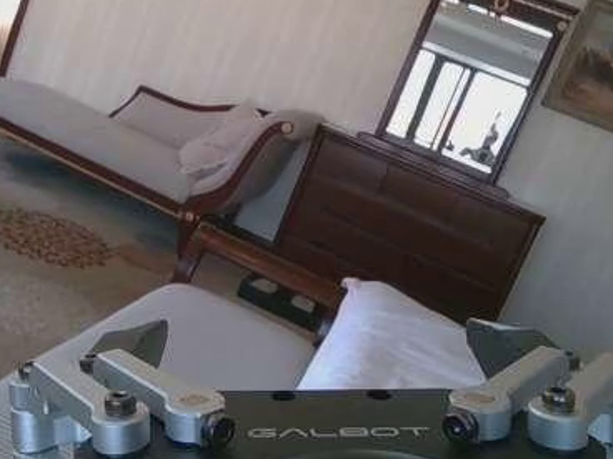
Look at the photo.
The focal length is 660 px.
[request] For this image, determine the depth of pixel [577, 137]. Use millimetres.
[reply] Roughly 3469 mm from the viewpoint.
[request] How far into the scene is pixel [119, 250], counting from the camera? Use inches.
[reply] It's about 119.0 in away.
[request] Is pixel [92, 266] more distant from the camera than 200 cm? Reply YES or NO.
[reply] YES
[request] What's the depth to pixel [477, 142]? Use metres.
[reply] Roughly 3.542 m.
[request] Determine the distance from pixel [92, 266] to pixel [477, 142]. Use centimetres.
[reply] About 208.2 cm, straight-line.
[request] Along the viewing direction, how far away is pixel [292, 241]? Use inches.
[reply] I'd say 132.6 in.
